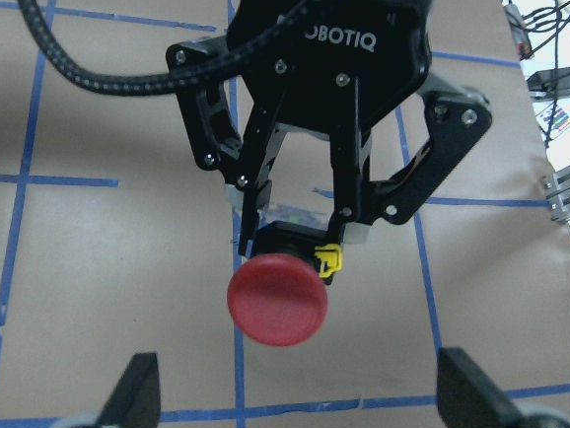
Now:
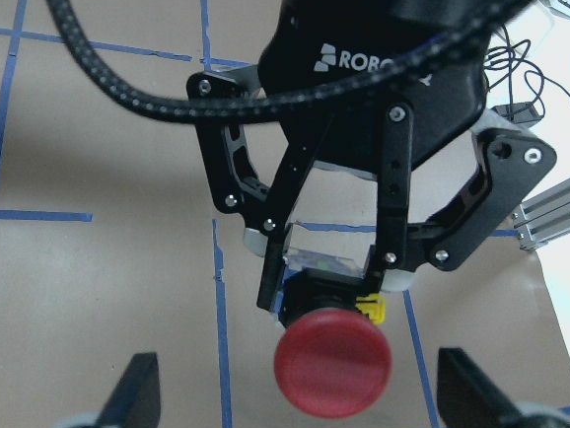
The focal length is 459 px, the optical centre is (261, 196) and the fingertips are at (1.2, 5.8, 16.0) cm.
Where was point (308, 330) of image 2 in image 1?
[254, 270]
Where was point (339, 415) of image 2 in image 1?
[284, 343]
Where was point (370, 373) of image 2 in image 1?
[307, 308]
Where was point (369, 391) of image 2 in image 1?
[307, 323]
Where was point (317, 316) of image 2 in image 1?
[262, 258]
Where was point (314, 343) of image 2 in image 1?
[259, 281]
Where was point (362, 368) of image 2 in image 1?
[300, 304]
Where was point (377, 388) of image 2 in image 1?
[314, 321]
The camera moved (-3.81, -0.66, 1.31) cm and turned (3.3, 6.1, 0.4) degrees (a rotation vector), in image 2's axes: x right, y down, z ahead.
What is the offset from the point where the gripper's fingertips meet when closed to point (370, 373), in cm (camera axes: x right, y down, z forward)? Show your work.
Match in image 1: (307, 308)
Lens distortion: small
With the camera's turn undone = (307, 308) rotated by (-3.3, -6.1, -0.4) degrees = (259, 336)
Disparity in x = 259 - 370 = -111 px
Pixels from centre = 259 - 261 = -2 px
Depth = (focal length * move right - pixels from centre * move ahead) / disparity = (459 * (-3.81) - (-2) * 1.31) / (-111) = (-1748.79 - (-2.62)) / (-111) = -1746.17 / (-111) = 15.7 cm
Right of the camera = (x - centre x) * depth / focal length = (370 - 261) * 15.7 / 459 = 3.7 cm
Down from the camera = (y - centre y) * depth / focal length = (373 - 196) * 15.7 / 459 = 6.1 cm
Offset = (right, down, depth) - fingertips = (3.7, 6.1, 15.7) - (1.2, 5.8, 16.0) = (2.5, 0.3, -0.3) cm
Would closing now pinch that exact spot? maybe
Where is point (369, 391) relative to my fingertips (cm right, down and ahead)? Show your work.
Match in image 1: (307, 323)
Lens distortion: small
With the camera's turn undone = (307, 323) rotated by (-3.3, -6.1, -0.4) degrees = (259, 351)
Disparity in x = 259 - 369 = -110 px
Pixels from centre = 259 - 261 = -2 px
Depth = (focal length * move right - pixels from centre * move ahead) / disparity = (459 * (-3.81) - (-2) * 1.31) / (-110) = (-1748.79 - (-2.62)) / (-110) = -1746.17 / (-110) = 15.9 cm
Right of the camera = (x - centre x) * depth / focal length = (369 - 261) * 15.9 / 459 = 3.7 cm
Down from the camera = (y - centre y) * depth / focal length = (391 - 196) * 15.9 / 459 = 6.8 cm
Offset = (right, down, depth) - fingertips = (3.7, 6.8, 15.9) - (1.2, 5.8, 16.0) = (2.5, 1.0, -0.1) cm
Would closing now pinch that exact spot? maybe
